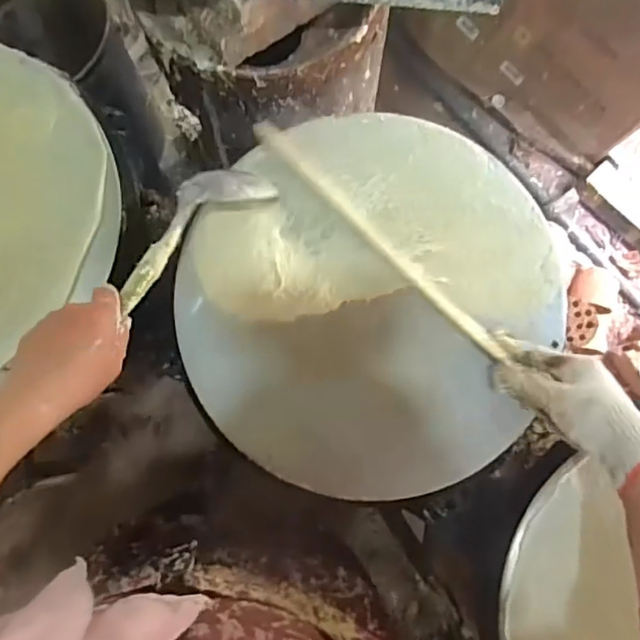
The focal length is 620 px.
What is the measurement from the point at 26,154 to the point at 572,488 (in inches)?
25.41

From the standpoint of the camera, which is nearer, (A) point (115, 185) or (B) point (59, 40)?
(A) point (115, 185)

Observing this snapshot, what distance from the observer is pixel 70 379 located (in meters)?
0.450

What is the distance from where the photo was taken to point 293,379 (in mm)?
609

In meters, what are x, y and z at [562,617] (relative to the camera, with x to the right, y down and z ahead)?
(0.224, 0.275, 0.568)

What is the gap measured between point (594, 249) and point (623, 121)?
301 mm

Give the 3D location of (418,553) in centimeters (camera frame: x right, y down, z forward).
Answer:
(17.1, 40.5, 106.6)

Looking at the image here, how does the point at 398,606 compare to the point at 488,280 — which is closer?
the point at 488,280

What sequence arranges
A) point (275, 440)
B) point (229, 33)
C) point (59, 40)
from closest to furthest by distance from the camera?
point (275, 440)
point (229, 33)
point (59, 40)

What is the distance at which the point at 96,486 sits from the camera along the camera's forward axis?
1337 mm

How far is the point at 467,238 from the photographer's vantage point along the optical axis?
0.633 meters

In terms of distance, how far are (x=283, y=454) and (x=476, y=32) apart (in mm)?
1343

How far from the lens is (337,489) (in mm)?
606

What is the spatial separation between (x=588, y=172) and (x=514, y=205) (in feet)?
3.267

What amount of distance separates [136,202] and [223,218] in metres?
0.108

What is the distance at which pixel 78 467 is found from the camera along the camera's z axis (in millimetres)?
1318

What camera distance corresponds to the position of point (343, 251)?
2.057 feet

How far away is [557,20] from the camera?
1393 millimetres

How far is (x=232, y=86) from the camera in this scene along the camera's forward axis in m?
0.790

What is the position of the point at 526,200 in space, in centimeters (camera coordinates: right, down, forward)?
(21.4, -12.4, 63.9)

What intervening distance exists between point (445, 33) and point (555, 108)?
34.0 centimetres

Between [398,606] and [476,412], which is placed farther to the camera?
[398,606]

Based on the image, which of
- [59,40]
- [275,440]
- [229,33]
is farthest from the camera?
[59,40]
